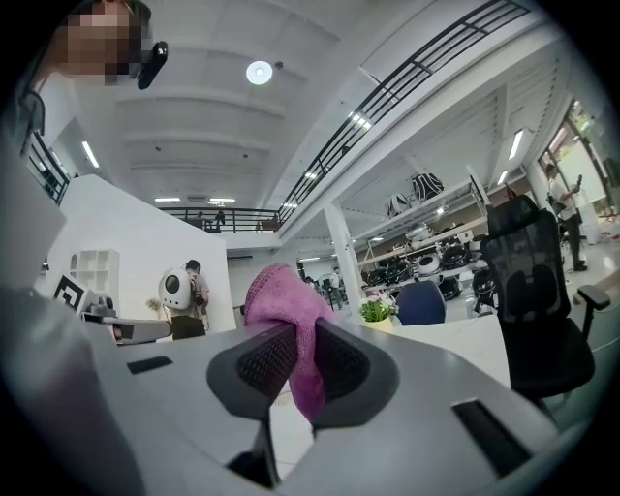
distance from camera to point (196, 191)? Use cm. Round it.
Approximately 594 cm
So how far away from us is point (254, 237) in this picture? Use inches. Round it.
Approximately 171 in
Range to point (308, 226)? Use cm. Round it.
Approximately 368 cm
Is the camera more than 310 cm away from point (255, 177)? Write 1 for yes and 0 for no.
1
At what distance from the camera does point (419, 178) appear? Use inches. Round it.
Approximately 57 in
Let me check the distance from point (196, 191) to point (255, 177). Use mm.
Approximately 3076 mm
